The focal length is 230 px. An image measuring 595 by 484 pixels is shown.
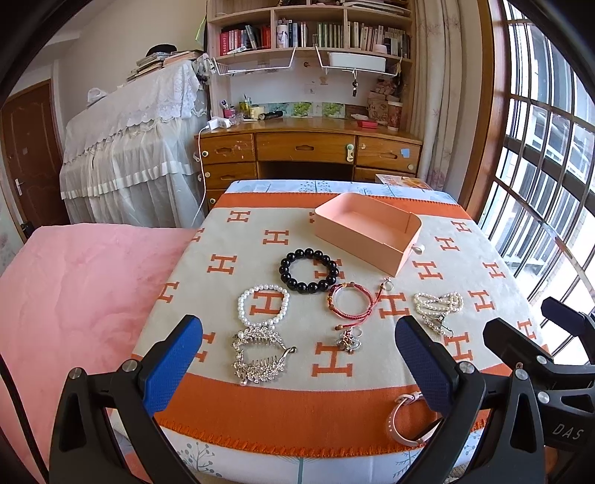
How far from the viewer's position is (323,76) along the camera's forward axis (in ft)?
3.882

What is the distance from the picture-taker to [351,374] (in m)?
0.227

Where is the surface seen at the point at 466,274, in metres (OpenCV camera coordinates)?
(0.312, 0.039, 0.332)

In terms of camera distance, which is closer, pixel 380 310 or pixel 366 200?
pixel 380 310

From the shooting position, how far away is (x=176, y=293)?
0.320m

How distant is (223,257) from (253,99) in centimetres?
143.5

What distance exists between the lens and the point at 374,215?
44.7cm

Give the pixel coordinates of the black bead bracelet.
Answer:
(309,270)

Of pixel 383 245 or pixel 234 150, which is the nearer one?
pixel 383 245

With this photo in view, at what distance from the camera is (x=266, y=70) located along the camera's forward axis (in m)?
1.036

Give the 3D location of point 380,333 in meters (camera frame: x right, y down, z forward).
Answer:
(0.107, 0.102, 0.265)

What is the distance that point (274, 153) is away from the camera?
1078mm

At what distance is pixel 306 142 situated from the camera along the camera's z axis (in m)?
1.019

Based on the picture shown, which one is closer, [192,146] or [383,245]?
[383,245]

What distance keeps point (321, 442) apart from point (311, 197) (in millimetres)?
493

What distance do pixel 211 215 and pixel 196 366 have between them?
0.351m

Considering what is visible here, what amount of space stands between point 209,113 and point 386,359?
60.31 inches

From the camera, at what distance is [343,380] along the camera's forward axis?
22.2 centimetres
